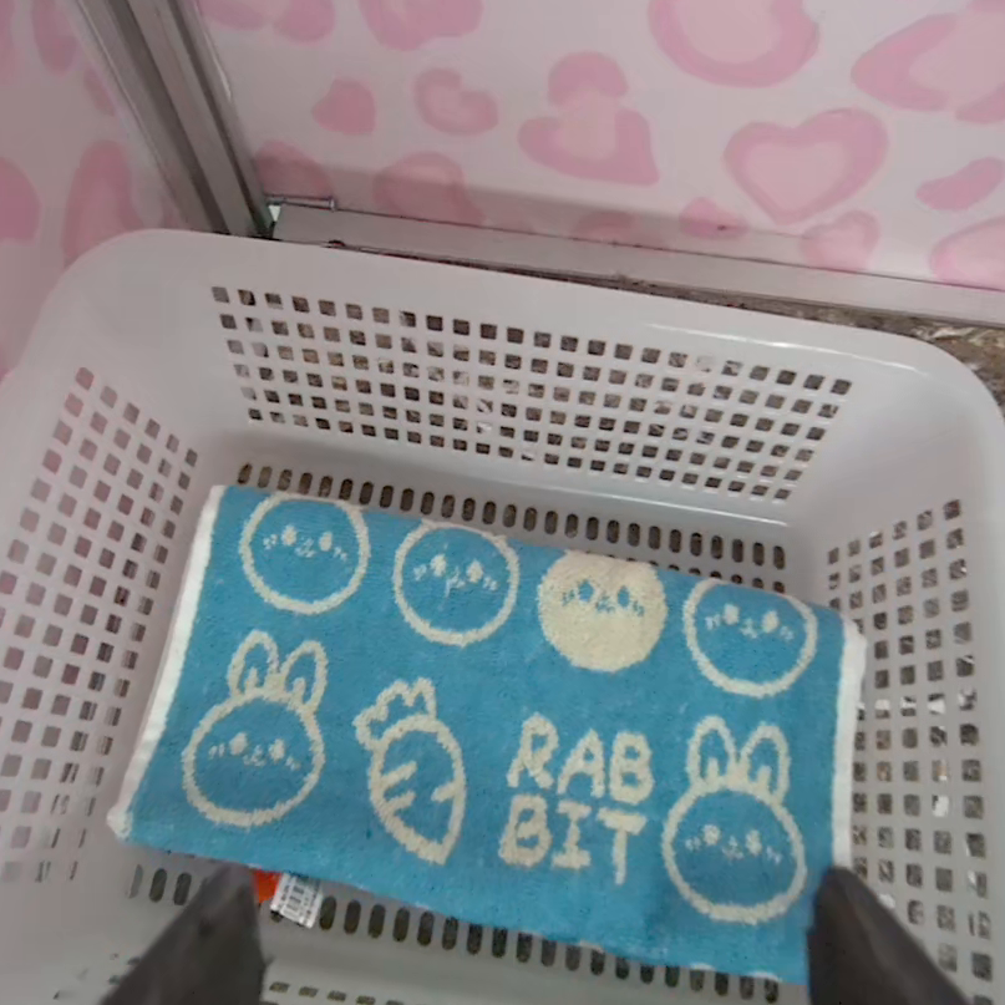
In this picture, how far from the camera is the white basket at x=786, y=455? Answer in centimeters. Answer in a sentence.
The camera sees the white basket at x=786, y=455 at a depth of 35.0 cm.
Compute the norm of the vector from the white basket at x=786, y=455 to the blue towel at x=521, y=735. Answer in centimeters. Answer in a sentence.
The blue towel at x=521, y=735 lies at a distance from the white basket at x=786, y=455 of about 15.2 cm.
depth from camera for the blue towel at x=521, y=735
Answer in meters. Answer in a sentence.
In camera coordinates, the blue towel at x=521, y=735 has a depth of 0.314 m.
